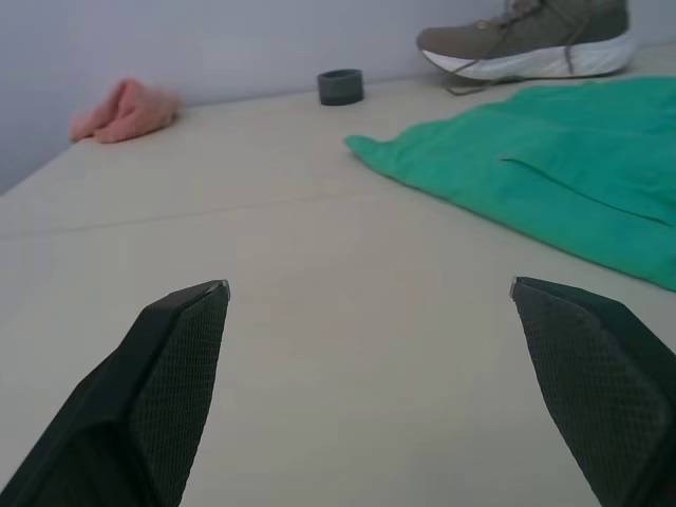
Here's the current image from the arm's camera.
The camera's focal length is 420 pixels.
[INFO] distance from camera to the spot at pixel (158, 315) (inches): 2.9
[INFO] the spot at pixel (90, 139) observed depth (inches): 23.6
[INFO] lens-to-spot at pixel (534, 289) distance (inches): 3.6
